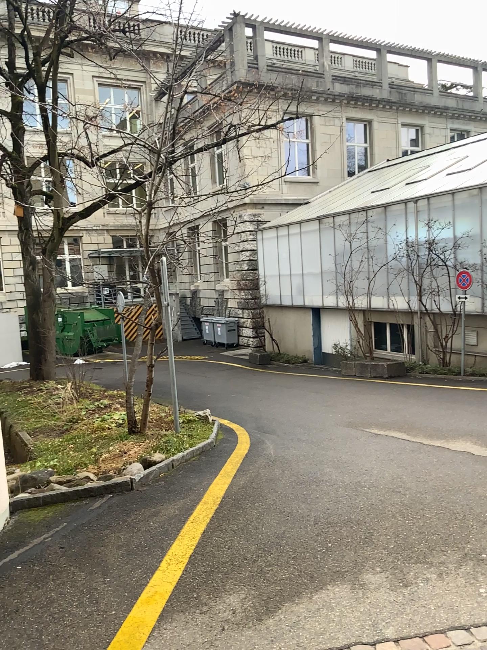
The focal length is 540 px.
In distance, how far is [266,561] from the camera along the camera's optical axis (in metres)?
3.12

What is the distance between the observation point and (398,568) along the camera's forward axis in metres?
2.96

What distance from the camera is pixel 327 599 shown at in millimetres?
2684

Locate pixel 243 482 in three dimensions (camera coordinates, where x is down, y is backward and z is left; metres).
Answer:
(1.42, -4.65, -0.01)

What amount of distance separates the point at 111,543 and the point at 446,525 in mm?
2168

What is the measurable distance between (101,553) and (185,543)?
51 centimetres

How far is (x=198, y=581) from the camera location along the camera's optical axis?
2.91 metres

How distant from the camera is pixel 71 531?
12.0 ft

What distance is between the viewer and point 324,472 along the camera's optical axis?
4781 millimetres

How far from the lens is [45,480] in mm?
4520

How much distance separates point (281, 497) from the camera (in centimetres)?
420

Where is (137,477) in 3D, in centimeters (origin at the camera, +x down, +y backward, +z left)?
(138, -469, 92)

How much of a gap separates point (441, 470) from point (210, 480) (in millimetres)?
2009

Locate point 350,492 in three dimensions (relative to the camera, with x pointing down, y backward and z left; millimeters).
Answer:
(1367, -4227, -843)

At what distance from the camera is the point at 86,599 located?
109 inches
